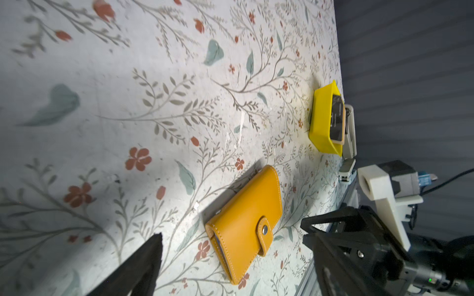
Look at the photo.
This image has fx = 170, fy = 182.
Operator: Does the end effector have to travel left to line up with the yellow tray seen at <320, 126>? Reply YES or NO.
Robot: NO
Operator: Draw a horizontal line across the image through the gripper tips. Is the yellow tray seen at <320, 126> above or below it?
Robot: In the image, the yellow tray seen at <320, 126> is above the gripper tips.
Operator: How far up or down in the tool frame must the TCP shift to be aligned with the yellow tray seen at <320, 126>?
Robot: You'd move 23 millimeters down.
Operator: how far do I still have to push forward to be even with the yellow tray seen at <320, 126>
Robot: About 244 millimeters, forward only.
